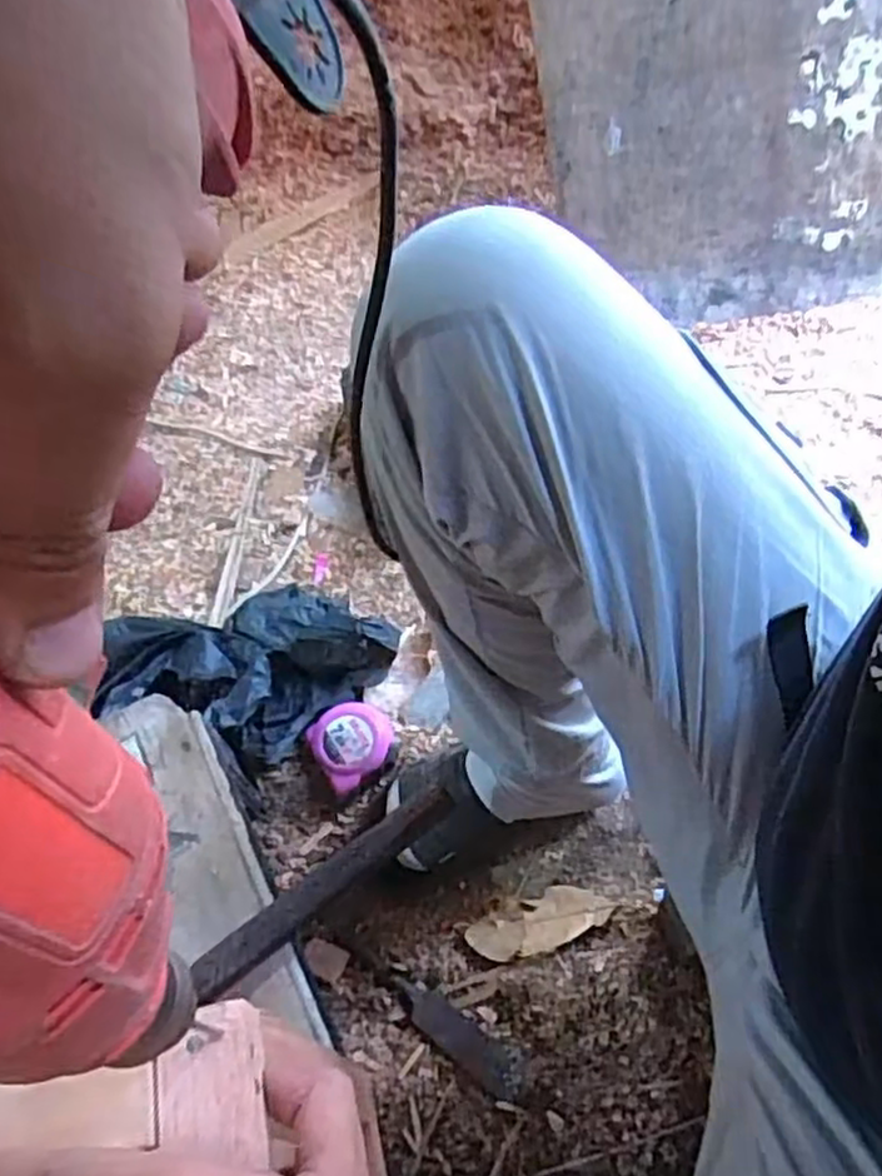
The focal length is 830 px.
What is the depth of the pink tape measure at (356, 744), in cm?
81.7
